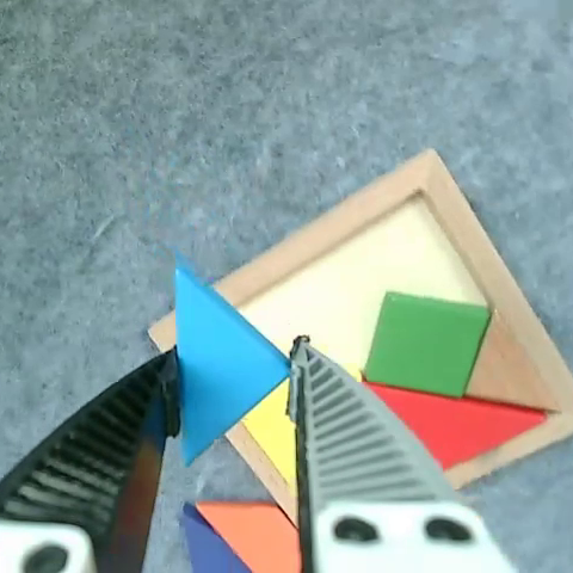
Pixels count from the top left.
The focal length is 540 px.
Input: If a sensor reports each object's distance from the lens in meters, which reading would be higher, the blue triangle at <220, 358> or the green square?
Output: the green square
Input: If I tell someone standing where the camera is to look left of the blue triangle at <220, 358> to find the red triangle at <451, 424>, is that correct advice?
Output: no
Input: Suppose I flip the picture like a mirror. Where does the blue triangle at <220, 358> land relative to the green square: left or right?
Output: right
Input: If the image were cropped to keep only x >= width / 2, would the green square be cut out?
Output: no
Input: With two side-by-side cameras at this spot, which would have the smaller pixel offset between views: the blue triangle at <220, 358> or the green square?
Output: the green square
